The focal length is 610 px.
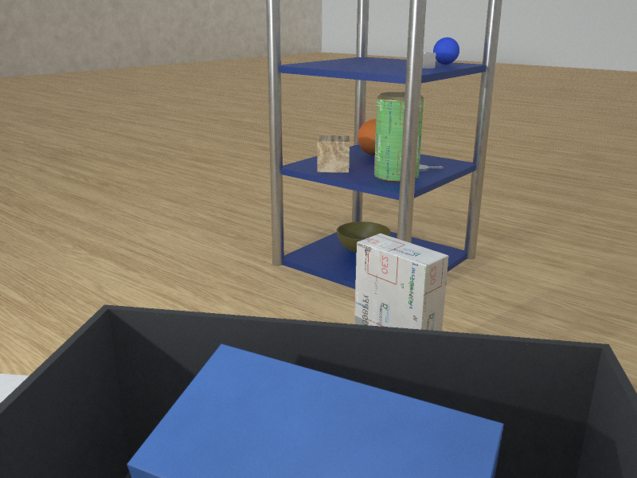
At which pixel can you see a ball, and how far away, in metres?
(446,50), 0.912 metres

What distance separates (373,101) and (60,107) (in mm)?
1360

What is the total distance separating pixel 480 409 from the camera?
48.1 cm

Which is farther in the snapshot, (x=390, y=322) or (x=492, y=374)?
(x=390, y=322)

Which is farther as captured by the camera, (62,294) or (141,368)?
(62,294)

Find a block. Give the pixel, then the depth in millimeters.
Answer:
(333, 154), 921 millimeters

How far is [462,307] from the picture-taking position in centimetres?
87.6

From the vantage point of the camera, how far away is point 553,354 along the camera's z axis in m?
0.455

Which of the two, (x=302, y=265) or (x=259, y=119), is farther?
(x=259, y=119)

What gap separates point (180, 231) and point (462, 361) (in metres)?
0.799

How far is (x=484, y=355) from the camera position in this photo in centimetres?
46.4

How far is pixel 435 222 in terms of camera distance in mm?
1220

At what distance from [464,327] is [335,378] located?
0.449 m

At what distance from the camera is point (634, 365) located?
73.6cm

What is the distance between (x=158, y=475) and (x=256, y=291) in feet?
1.854

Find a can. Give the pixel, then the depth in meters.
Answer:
(392, 136), 0.855 meters

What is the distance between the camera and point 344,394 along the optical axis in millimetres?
400

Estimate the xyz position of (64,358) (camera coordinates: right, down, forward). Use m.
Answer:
(-0.184, 0.086, 0.440)

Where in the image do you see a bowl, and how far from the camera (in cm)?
(359, 233), 108.4 cm

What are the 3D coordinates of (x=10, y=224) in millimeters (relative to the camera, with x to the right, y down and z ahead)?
(-607, -29, 1199)

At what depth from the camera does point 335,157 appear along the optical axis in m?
0.923
